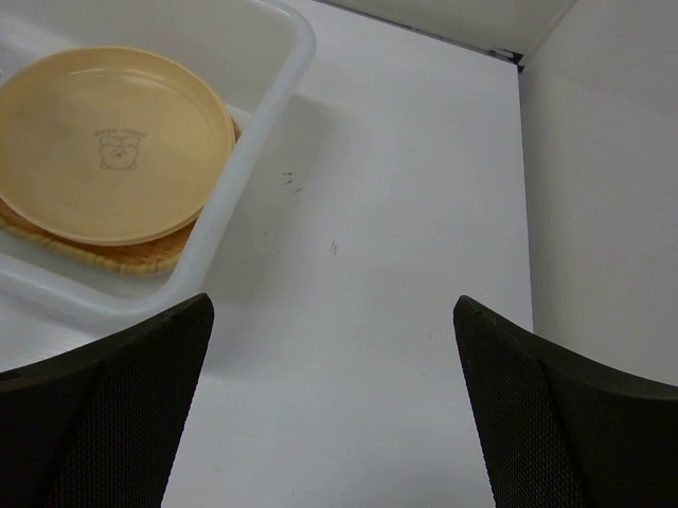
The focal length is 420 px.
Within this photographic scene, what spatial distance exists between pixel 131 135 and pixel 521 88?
0.574m

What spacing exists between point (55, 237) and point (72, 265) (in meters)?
0.026

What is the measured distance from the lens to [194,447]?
0.334 meters

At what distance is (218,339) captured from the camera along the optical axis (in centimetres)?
37.0

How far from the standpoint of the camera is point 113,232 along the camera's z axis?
1.145 feet

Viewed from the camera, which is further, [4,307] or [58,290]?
[4,307]

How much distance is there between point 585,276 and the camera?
440 millimetres

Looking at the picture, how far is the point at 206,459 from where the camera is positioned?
0.332 meters

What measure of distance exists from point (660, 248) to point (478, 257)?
0.168 meters

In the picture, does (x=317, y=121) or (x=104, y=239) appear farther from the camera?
(x=317, y=121)

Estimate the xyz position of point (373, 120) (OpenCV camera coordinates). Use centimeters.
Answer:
(3.1, -16.1, 51.0)

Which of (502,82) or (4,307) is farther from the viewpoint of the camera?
(502,82)

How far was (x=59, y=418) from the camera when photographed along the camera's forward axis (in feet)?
0.233

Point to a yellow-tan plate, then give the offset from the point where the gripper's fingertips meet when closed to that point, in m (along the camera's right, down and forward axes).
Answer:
(111,143), offset (-0.214, -0.119, 0.233)

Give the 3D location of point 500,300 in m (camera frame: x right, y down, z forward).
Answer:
(0.167, 0.054, 0.455)

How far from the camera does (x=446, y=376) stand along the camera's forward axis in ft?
1.334

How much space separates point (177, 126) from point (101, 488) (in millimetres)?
379

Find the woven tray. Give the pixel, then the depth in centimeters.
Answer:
[128,259], 34.9 centimeters

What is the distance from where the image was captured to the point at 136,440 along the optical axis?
9.6 centimetres
